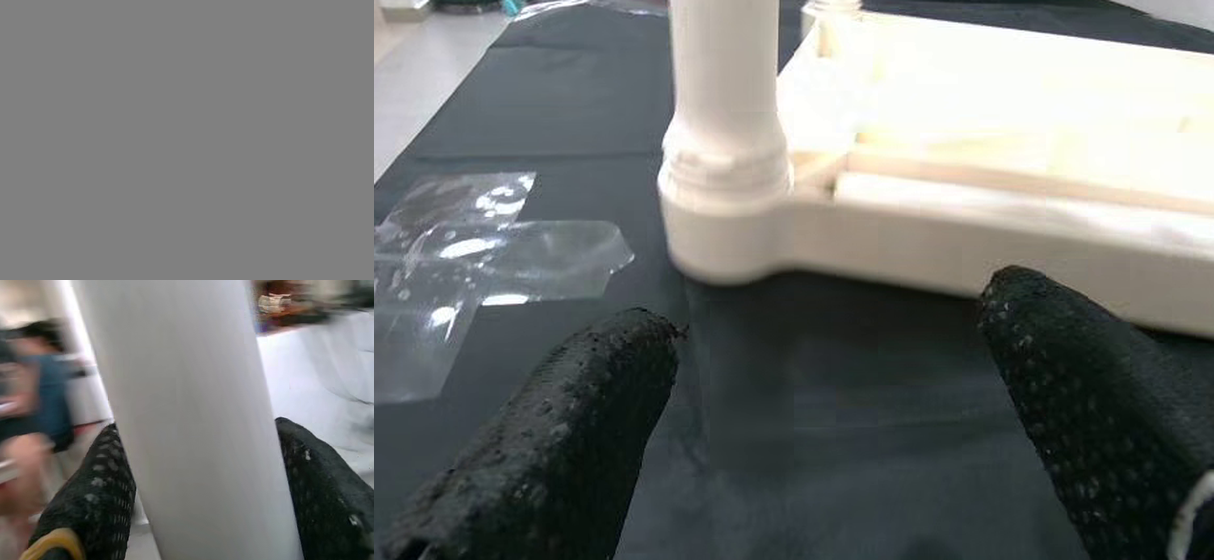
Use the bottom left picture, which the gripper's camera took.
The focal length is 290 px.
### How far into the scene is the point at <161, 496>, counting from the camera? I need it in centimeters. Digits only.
6.1

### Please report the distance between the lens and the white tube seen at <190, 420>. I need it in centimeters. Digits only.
5.6

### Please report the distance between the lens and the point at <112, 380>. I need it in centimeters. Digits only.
6.0

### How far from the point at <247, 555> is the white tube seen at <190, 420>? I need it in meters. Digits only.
0.031

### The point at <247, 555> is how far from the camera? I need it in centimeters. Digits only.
6.2

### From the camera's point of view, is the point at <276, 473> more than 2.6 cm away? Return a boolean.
true

